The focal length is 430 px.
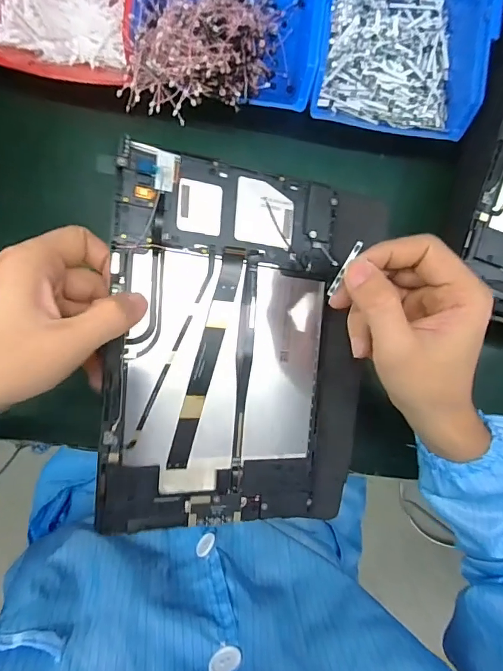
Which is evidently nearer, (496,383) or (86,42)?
(86,42)

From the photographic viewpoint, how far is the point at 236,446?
0.969 feet

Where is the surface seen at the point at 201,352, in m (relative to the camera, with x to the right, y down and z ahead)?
(-0.033, 0.012, 0.283)

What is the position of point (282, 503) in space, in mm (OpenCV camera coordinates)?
(23, 123, 304)

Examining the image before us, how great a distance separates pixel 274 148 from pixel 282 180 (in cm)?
9.1

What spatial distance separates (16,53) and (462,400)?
390mm

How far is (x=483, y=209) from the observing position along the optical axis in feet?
0.966

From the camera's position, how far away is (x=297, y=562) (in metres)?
0.341

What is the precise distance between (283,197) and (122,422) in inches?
7.25

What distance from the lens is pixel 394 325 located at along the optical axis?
236 mm

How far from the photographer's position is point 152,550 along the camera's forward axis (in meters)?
0.349

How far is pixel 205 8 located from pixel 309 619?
1.398ft

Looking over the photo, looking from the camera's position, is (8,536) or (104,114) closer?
(104,114)

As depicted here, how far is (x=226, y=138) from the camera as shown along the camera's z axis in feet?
1.212

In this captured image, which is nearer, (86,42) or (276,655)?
(276,655)

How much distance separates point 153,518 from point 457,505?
0.225m

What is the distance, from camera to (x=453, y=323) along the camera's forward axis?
24.2 centimetres

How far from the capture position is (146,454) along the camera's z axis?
271 mm

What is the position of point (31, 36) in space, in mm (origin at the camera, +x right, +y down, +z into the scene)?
(-157, -214, 333)

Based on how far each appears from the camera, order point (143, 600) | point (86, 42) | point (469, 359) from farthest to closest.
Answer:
1. point (86, 42)
2. point (143, 600)
3. point (469, 359)

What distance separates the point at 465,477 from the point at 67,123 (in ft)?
1.278

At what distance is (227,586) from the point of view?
29.4cm

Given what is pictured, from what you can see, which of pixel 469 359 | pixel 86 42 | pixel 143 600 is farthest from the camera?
pixel 86 42
